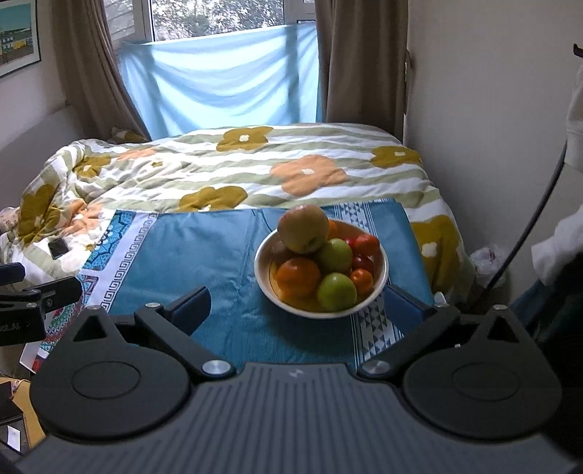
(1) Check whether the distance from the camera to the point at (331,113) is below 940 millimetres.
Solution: nope
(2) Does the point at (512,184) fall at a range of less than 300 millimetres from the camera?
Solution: nope
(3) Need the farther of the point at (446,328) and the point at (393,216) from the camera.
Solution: I think the point at (393,216).
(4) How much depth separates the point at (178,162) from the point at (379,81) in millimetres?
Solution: My estimate is 196 millimetres.
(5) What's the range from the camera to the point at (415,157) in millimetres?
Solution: I'd say 1092 millimetres.
